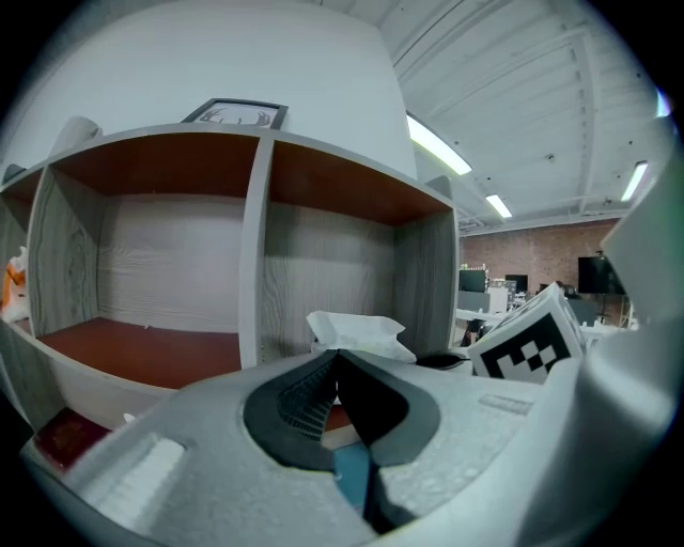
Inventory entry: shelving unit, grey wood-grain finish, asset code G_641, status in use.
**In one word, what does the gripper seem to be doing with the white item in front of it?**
Grasping

**If I'm looking through this camera, how far away is the spot at <297, 402>?**
64 mm.

**Tell me which of the spot seen at <357, 331> and the spot at <431, 251> sits nearer to the lens.**
The spot seen at <357, 331>.

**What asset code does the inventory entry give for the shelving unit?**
The asset code given is G_641.

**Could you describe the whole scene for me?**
A gripper with dark fingers is in front of a grey wood-grain shelf unit with reddish-brown surfaces, and a crumpled-looking white item sits just beyond the fingertips. A framed picture rests on top of the unit, against a white wall. To the right, an office-like room with monitors, a brick wall and bright ceiling lights can be seen.

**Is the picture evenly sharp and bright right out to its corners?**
No, the corners fall away to black and some parts close to the camera look blurry.

